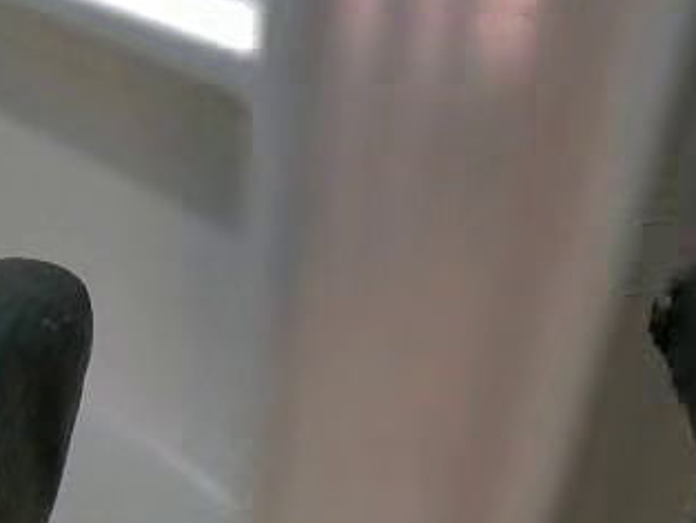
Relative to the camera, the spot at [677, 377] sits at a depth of 10.4 cm.
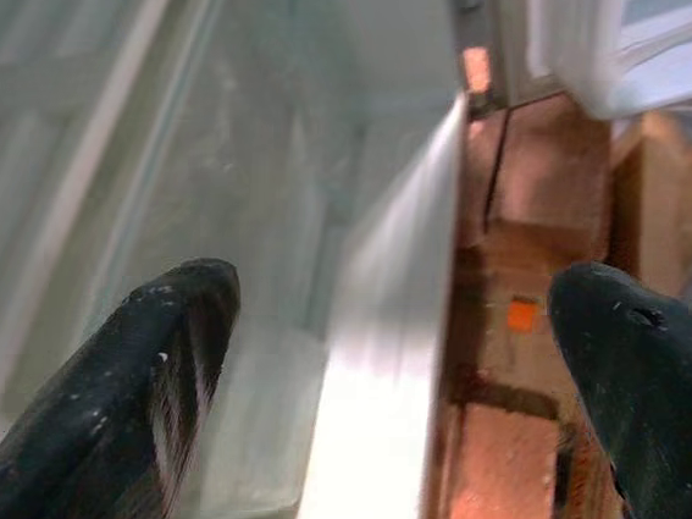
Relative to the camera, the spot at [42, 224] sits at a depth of 18.0 cm.
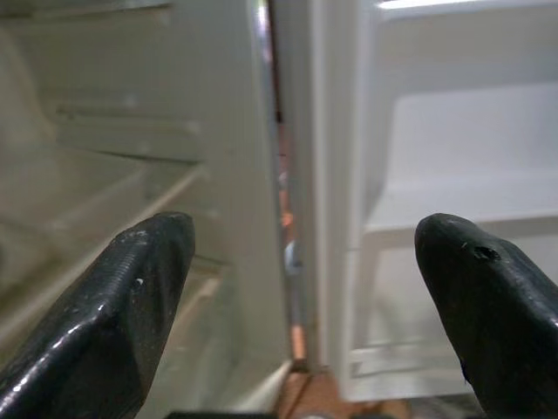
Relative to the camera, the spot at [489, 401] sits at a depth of 6.9 cm.
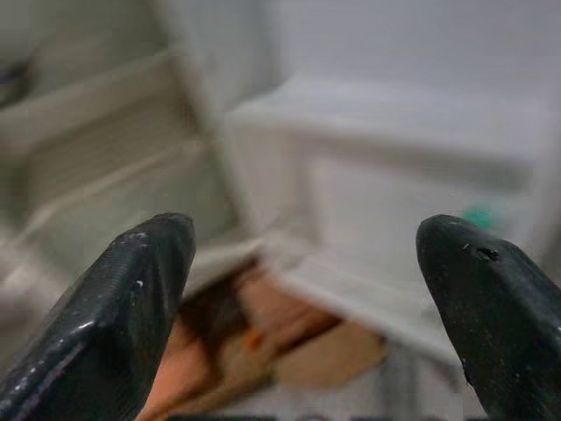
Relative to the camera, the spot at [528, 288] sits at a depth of 6.3 cm.
